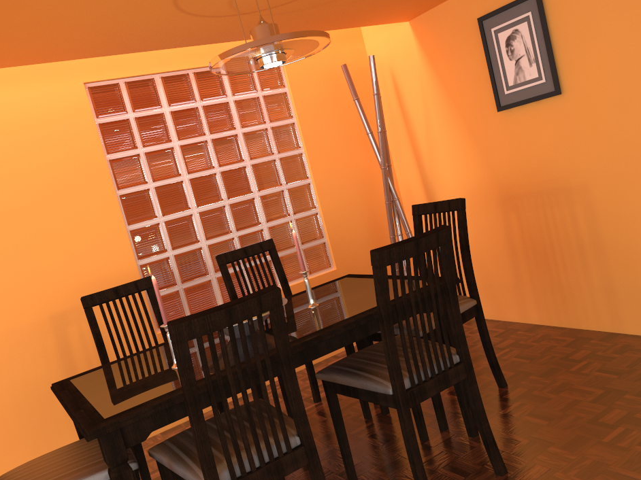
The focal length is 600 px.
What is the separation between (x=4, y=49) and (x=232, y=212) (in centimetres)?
138

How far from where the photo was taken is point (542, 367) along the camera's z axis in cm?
257

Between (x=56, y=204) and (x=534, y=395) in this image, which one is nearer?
(x=534, y=395)

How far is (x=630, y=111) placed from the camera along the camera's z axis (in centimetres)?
241

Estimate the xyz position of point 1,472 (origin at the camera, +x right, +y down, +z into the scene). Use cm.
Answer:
(-138, 100, 261)

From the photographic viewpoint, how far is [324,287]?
2.48 m

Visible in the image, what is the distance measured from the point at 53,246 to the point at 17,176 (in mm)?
344

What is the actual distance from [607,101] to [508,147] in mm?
562

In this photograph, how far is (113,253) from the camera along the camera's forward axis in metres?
2.88

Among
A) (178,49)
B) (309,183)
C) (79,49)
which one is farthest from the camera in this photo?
(309,183)

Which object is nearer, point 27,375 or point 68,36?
point 68,36

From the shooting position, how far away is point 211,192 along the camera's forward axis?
10.4 feet

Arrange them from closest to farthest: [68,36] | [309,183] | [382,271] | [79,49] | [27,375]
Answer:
1. [382,271]
2. [68,36]
3. [79,49]
4. [27,375]
5. [309,183]

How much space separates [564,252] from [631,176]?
1.68ft

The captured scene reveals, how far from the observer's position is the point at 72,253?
2.79m

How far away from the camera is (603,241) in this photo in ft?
8.75

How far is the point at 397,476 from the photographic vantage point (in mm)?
2008

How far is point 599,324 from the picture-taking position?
2.80 metres

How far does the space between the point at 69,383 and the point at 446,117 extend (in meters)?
2.28

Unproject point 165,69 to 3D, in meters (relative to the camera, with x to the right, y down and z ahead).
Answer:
(-0.78, -0.86, 3.04)

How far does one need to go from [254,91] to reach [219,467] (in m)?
2.28

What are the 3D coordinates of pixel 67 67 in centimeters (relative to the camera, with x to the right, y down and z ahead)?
(-117, -80, 280)

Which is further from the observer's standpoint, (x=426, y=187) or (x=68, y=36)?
(x=426, y=187)
